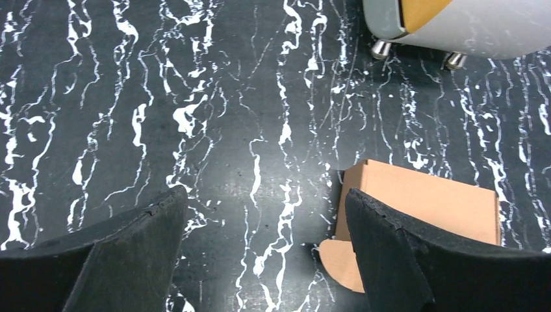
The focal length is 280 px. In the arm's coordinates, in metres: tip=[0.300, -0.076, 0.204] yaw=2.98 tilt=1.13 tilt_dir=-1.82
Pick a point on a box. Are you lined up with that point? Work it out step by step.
Box: at (422, 201)
Where the gripper would land if lowered vertically: (236, 212)
Offset right in the picture ≈ 0.204 m
Offset up in the picture ≈ 0.011 m
Picture right, in the arm's axes = (cos(yaw), sin(yaw)) = (cos(2.98), sin(2.98)) = (-0.987, 0.161)
Picture up, in the arm's axes = (-sin(yaw), cos(yaw)) = (-0.161, -0.987)
Move = offset right * picture right + offset up * picture up = 0.204 * (-0.987, 0.161) + 0.011 * (-0.161, -0.987) = (-0.203, 0.022) m
New position = tip + move = (0.300, -0.076) + (-0.203, 0.022) = (0.097, -0.054) m
Distance to move = sqrt((-0.203)^2 + 0.022^2) = 0.204 m
Lined up (within 0.02 m)? 0.204 >= 0.02, so no
